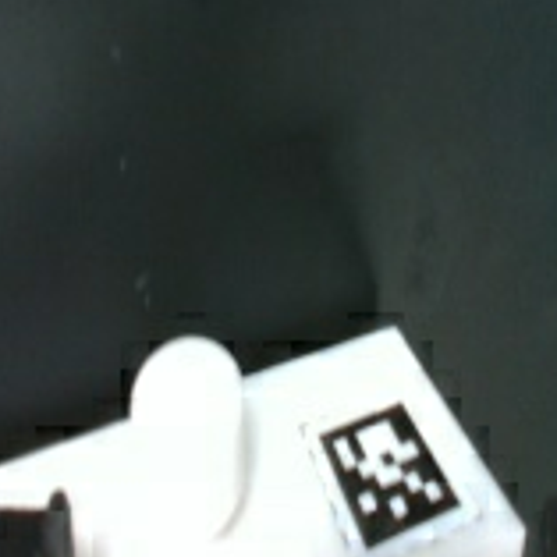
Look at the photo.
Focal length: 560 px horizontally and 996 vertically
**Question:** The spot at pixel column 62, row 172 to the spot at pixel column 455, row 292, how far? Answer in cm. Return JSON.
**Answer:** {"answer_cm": 9.9}

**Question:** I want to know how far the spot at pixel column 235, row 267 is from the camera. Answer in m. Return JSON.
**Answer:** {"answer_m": 0.123}

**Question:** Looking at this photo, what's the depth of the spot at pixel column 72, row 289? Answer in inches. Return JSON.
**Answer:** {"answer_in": 4.4}

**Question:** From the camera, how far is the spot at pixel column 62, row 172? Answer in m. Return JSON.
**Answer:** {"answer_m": 0.105}

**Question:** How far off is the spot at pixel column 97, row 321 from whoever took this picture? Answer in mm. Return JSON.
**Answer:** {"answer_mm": 114}

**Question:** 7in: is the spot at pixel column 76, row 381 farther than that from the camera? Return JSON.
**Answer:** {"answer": false}

